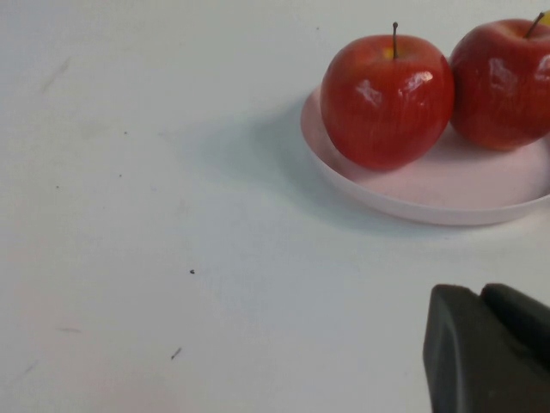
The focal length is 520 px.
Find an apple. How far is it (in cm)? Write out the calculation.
Pixel: (387, 99)
Edges: (325, 130), (450, 68)
Span in the image = sqrt((450 - 325)**2 + (130 - 68)**2) = 140 px
Actual span ~ 8.1 cm
Distance = focal length * actual span / span in the image = 520 * 8.1 / 140 = 30.1 cm
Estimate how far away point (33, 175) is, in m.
0.363
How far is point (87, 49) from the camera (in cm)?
51.1
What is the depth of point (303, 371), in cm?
23.9
